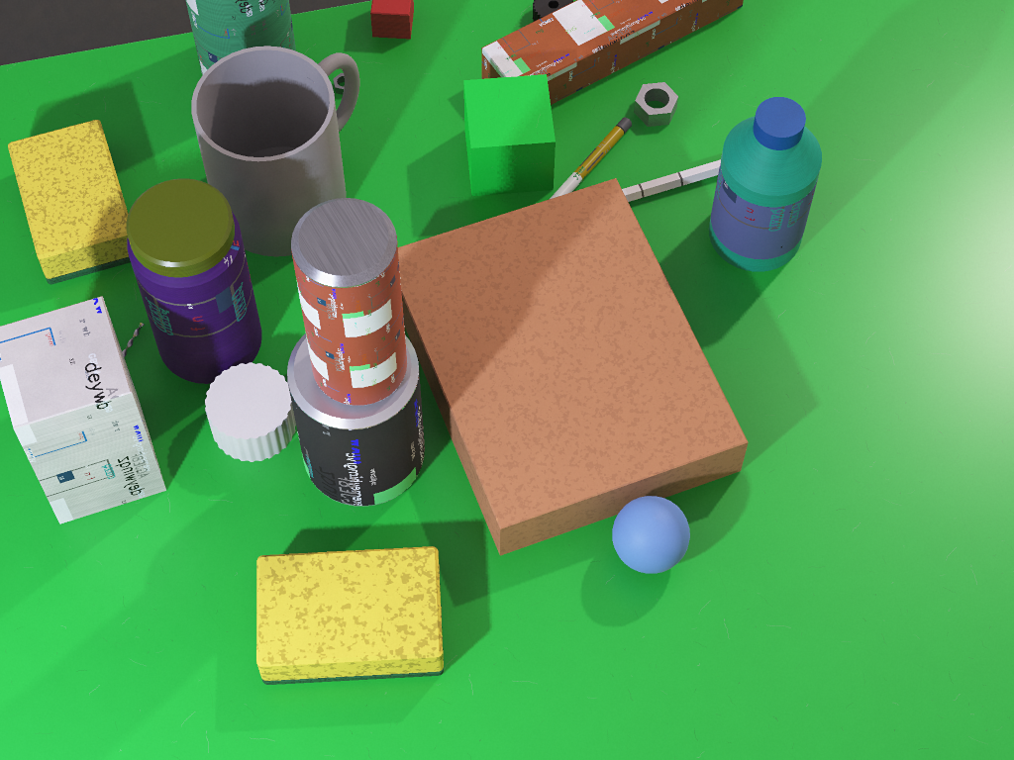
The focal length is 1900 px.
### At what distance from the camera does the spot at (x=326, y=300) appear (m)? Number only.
0.95

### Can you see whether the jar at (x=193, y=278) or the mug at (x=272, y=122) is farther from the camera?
mug

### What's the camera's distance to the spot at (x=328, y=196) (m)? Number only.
1.20

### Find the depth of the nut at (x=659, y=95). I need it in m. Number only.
1.29

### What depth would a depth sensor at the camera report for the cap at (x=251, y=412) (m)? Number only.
1.14

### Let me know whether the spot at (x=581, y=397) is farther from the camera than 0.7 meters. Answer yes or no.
yes

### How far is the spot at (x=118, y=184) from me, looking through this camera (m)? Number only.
1.22

